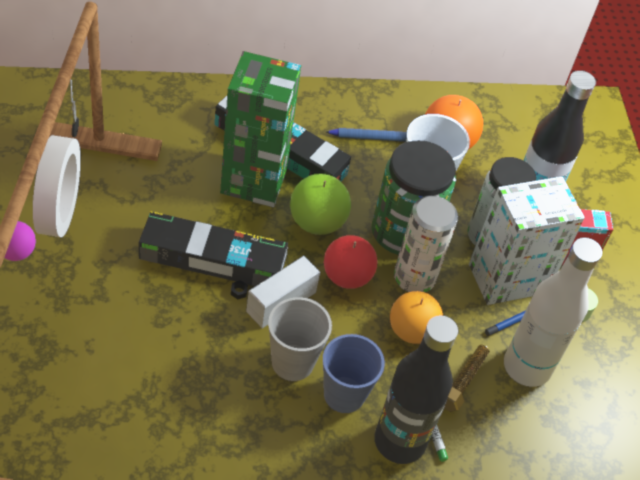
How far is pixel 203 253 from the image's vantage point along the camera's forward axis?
1334mm

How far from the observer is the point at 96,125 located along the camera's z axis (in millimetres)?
1428

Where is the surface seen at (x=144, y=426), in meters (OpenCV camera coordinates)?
(-0.193, 0.205, 1.227)

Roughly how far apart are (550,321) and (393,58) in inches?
28.92

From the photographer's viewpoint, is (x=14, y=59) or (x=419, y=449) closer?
(x=419, y=449)

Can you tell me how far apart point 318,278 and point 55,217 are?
330mm

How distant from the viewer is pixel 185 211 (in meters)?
1.41

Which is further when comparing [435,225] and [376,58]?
[376,58]

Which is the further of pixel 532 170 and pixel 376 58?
pixel 376 58

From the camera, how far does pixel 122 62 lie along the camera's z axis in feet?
5.87

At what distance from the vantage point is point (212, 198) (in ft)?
4.70

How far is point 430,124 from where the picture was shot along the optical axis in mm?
1441

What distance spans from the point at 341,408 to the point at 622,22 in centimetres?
194.5

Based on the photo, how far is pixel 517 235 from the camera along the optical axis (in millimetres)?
1268

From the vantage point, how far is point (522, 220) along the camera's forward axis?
126.6 cm

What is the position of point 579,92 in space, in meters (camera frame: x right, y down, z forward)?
(0.302, -0.172, 1.302)

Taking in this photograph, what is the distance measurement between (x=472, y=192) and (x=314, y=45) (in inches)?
17.45
